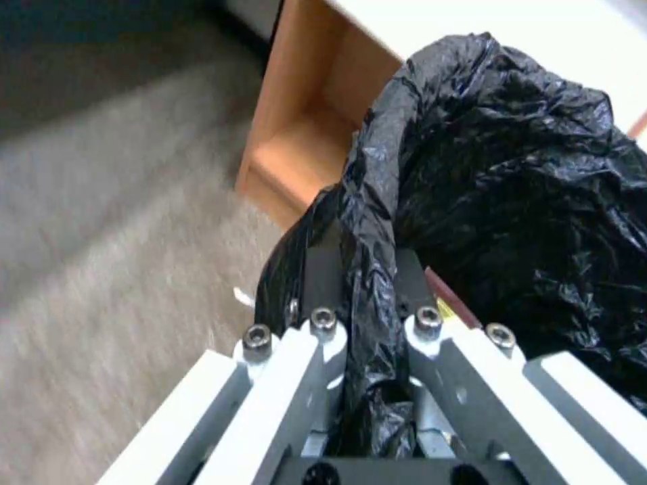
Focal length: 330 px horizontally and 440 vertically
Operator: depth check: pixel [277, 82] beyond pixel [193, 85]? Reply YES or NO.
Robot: NO
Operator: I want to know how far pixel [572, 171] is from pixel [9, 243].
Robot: Approximately 517 mm
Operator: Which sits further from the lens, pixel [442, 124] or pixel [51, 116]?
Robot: Pixel [51, 116]
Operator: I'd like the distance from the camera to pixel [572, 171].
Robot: Approximately 172 mm
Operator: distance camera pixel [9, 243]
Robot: Approximately 363 mm
